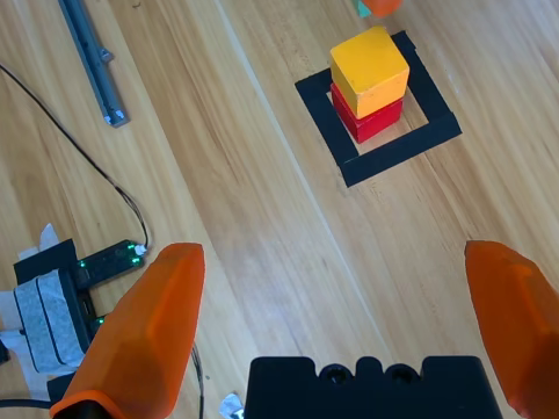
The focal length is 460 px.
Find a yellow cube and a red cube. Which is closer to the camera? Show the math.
Yellow cube: pixel (370, 71), depth ≈ 29.5 cm
Red cube: pixel (368, 127), depth ≈ 34.7 cm
Comparison: 29.5 < 34.7
Closer: yellow cube
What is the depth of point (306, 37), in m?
0.39
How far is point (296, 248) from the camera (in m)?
0.36
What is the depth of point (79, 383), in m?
0.09
